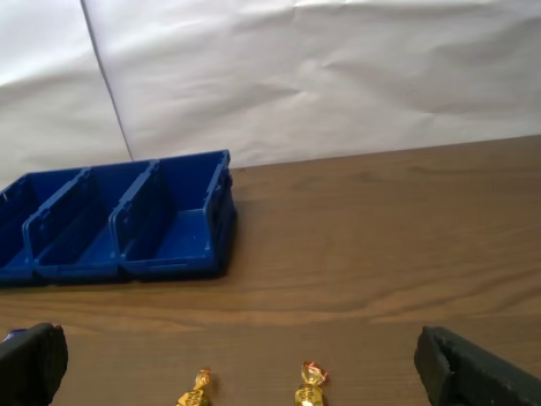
The gold candy at (309, 393) is positioned to the gripper's right.
The camera is separated from the gold candy at (309, 393) by ten inches.
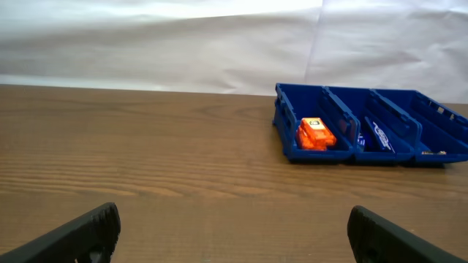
The orange candy is positioned to the gripper's right.
The camera is separated from the orange candy by fifteen inches.
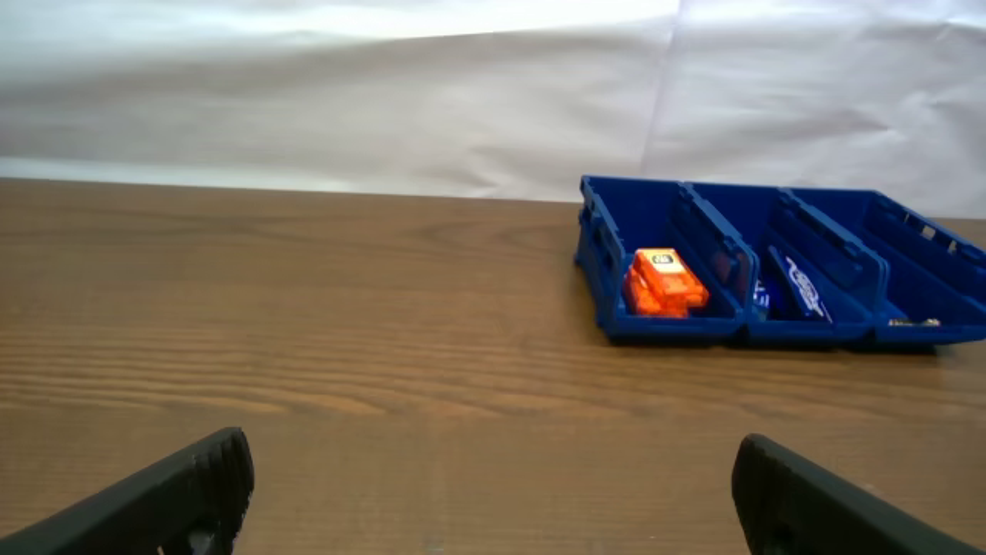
The orange candy is positioned to the gripper's right.
The camera is separated from the orange candy by fifteen inches.
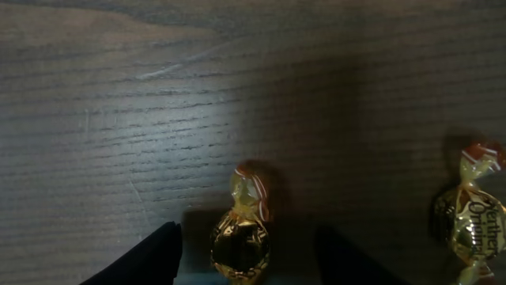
The camera is separated from the gold candy at (239, 236) by three inches.
